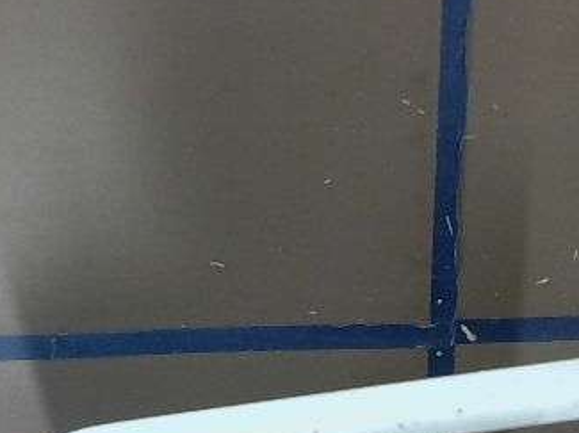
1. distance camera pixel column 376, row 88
Roughly 281 millimeters from the viewpoint.
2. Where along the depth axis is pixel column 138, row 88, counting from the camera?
Roughly 281 millimeters.
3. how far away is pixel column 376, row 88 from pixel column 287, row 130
Approximately 33 millimeters.
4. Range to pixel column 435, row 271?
296 millimeters, roughly.
